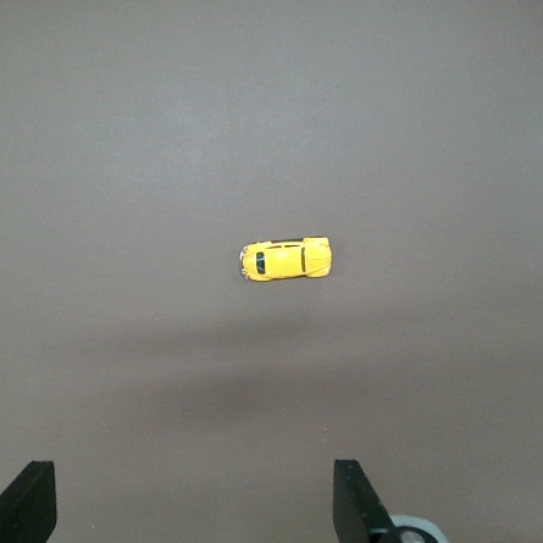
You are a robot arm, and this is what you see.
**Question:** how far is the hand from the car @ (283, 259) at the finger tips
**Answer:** 16.2 in.

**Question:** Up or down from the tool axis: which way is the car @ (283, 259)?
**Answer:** Up.

